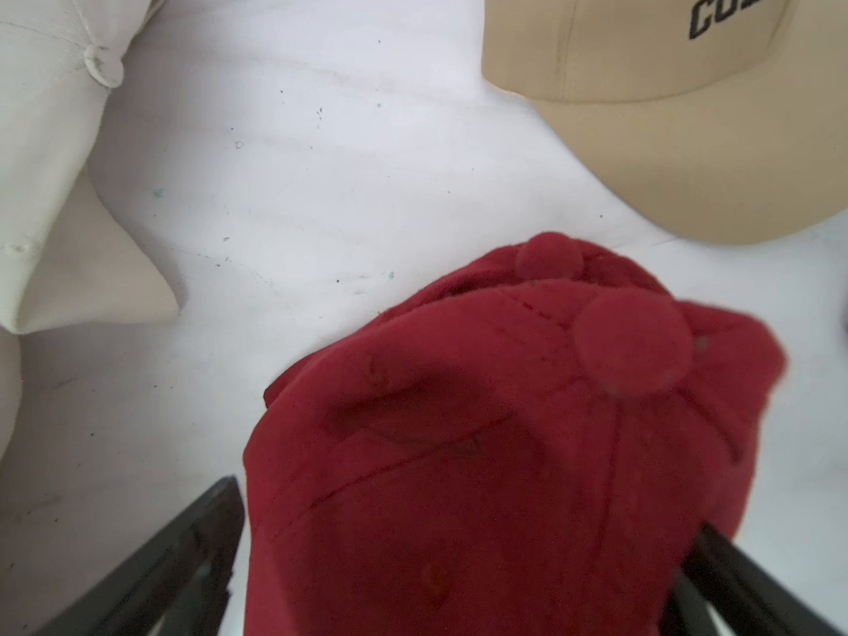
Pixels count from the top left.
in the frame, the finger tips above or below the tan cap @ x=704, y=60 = below
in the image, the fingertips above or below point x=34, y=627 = above
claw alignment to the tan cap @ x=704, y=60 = right 11.8 centimetres, up 8.9 centimetres
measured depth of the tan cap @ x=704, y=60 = 17.8 centimetres
